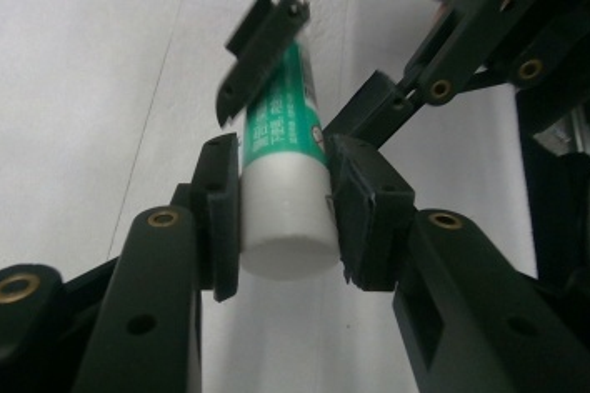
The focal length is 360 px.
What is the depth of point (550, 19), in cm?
9.4
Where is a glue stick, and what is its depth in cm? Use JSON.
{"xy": [287, 225], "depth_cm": 7.6}
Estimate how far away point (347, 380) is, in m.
0.147
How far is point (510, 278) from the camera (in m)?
0.060
